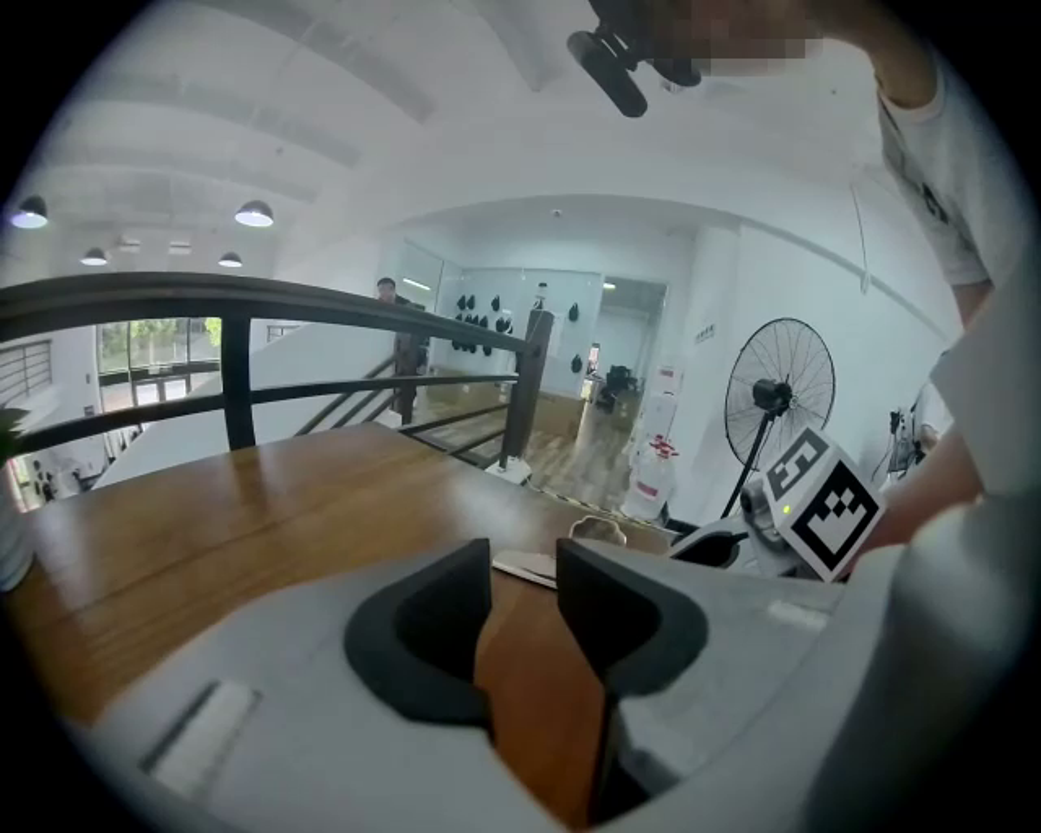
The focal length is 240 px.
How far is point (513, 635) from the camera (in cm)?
15.1
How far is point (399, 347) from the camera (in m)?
2.284
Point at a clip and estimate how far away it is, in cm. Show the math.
Pixel: (594, 529)
Opposite edges: (571, 524), (623, 533)
Size in the image = √((623 − 571)² + (533 − 524)²) = 53 px
Physical size ≈ 5.4 cm
Depth = focal length × physical size / size in the image = 240 × 5.4 / 53 = 24.5 cm
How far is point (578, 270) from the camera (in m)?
3.095
